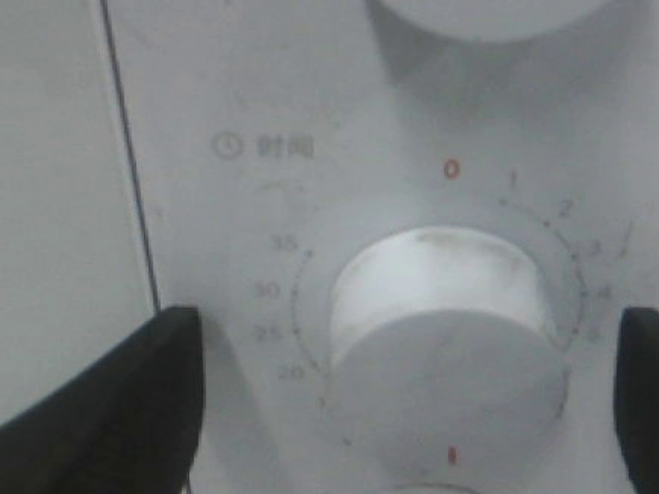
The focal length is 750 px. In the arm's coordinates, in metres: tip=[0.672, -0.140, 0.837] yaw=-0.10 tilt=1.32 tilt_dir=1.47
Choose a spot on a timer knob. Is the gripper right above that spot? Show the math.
Timer knob: pixel (441, 314)
Going straight down, the gripper lands at: (414, 359)
Offset right in the picture ≈ 0.003 m
Offset up in the picture ≈ -0.007 m, after correcting for the viewing angle (in raw pixels, the point is above the landing spot)
Picture right, in the arm's axes = (cos(yaw), sin(yaw)) = (cos(-0.10), sin(-0.10)) = (0.995, -0.100)
Picture up, in the arm's axes = (-sin(yaw), cos(yaw)) = (0.100, 0.995)
Move = offset right × picture right + offset up × picture up = 0.003 × (0.995, -0.100) + (-0.007) × (0.100, 0.995) = (0.002, -0.007) m
Goal = tip + move = (0.672, -0.140) + (0.002, -0.007) = (0.674, -0.147) m
Distance to move = √(0.002² + (-0.007)²) = 0.007 m
Lined up (within 0.02 m)? 0.007 < 0.02, so yes
